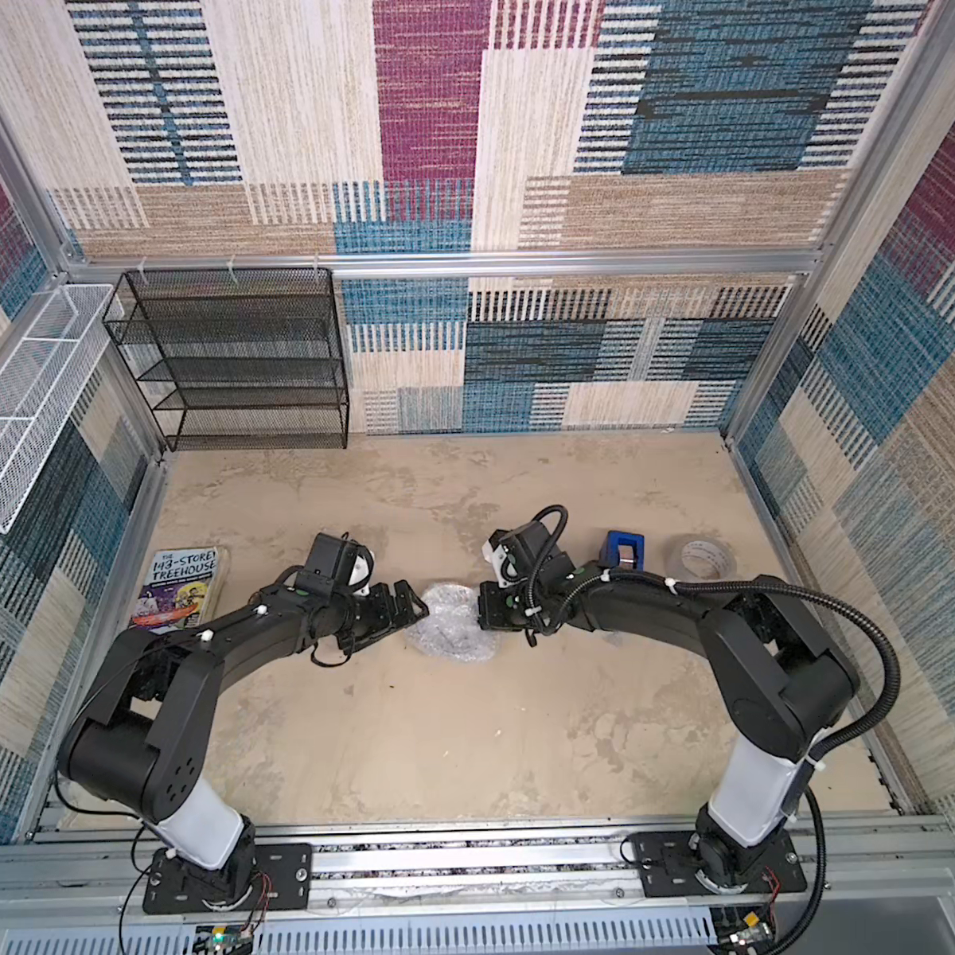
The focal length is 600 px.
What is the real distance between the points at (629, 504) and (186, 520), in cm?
82.6
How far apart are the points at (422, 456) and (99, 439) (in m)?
0.59
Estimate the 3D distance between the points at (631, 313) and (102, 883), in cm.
116.3
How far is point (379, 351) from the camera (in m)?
1.12
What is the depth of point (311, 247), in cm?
94.9
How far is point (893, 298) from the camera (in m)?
0.84
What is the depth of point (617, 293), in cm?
103.9
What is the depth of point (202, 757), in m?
0.49
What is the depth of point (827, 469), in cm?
99.2
